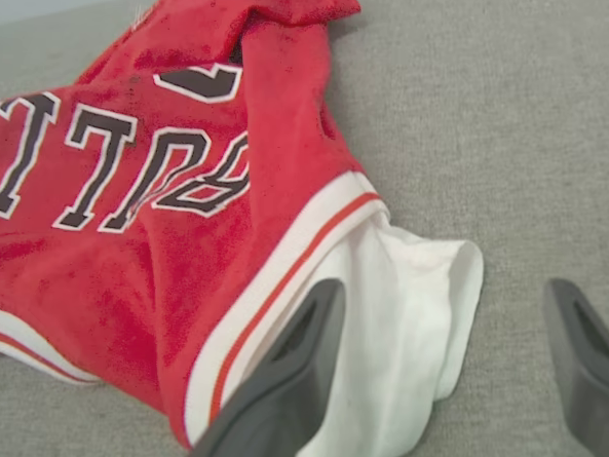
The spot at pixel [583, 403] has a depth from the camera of 76 millimetres.
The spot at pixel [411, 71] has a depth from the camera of 272 millimetres.
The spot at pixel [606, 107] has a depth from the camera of 216 millimetres.
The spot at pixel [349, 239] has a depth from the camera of 176 millimetres.
